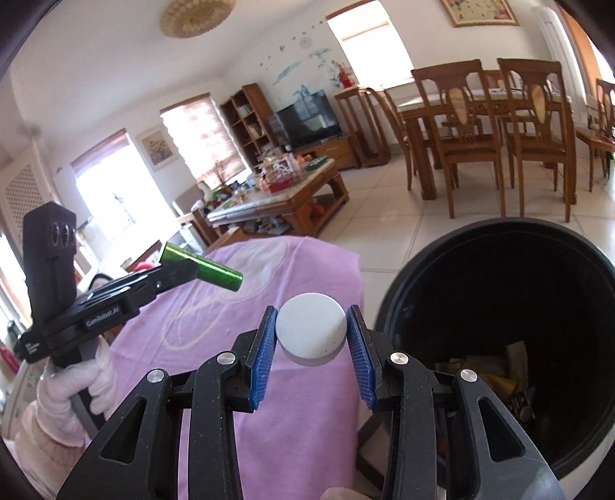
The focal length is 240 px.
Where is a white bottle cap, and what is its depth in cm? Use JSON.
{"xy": [310, 332], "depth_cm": 11.0}
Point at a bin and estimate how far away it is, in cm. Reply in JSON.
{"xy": [415, 277], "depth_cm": 23.8}
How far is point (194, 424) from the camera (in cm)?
4.8
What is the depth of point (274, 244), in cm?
42.1
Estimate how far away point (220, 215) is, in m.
2.387
